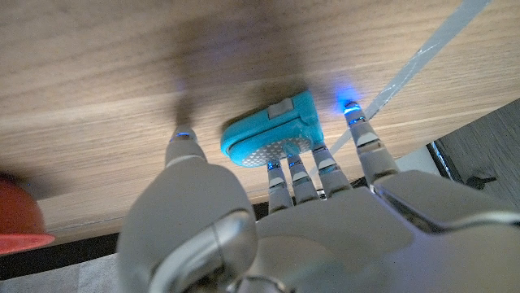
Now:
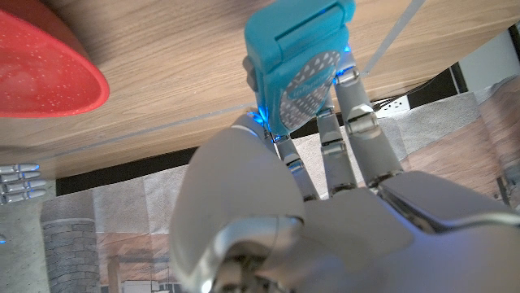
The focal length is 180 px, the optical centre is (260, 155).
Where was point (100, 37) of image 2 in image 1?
[60, 185]
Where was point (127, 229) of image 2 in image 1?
out of view
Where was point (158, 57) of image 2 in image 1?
[117, 188]
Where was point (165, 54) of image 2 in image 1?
[124, 187]
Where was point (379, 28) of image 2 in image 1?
[305, 165]
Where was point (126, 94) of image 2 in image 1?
[77, 207]
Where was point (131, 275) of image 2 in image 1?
out of view
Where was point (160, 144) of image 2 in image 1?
[109, 228]
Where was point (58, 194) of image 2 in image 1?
out of view
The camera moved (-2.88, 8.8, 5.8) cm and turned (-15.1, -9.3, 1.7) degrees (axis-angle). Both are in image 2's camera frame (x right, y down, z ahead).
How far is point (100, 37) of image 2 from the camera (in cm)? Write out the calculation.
Same point in image 1: (60, 185)
Lens distortion: small, but non-square pixels can throw off triangulation
Estimated depth ≈ 18.3 cm
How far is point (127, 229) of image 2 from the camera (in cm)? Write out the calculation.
Same point in image 1: out of view, so can't triangulate
Estimated depth ≈ 66.6 cm
